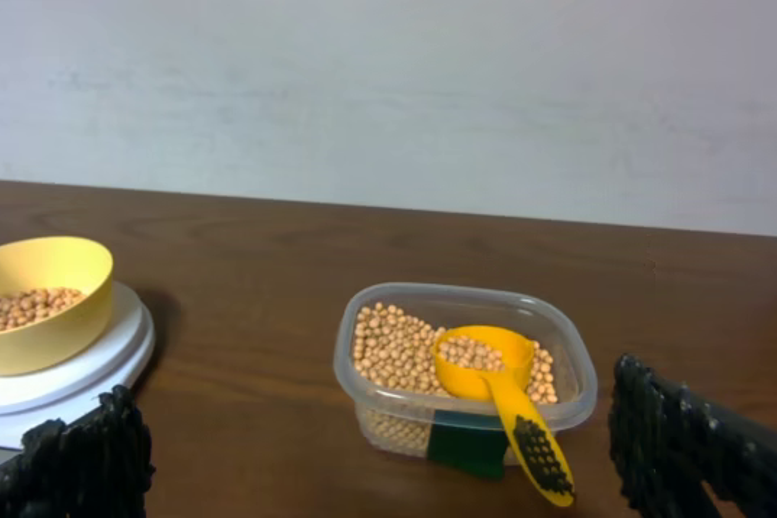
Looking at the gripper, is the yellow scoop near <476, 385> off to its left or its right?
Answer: The answer is right.
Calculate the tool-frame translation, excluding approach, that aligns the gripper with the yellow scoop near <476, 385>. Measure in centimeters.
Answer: Go 6.8 cm right and 11.8 cm down.
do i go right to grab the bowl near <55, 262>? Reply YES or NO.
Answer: NO
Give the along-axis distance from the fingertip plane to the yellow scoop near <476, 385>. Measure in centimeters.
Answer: It's 15.3 cm.
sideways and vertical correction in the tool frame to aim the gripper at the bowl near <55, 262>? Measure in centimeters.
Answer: The gripper should go 24.6 cm left and 8.8 cm down.
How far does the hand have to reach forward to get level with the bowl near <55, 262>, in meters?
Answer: Roughly 0.261 m ahead of the tips.
